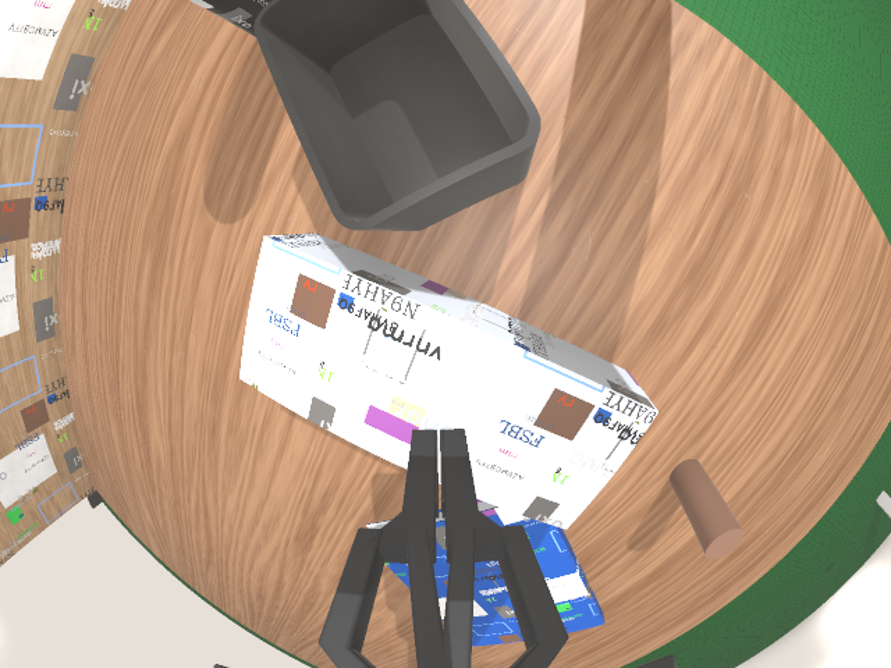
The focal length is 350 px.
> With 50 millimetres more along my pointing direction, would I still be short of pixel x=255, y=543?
Nope.
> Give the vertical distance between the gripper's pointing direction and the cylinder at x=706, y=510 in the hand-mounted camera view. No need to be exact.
Down by 45 millimetres.
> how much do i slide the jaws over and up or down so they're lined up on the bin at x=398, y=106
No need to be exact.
Left by 18 millimetres; up by 128 millimetres.
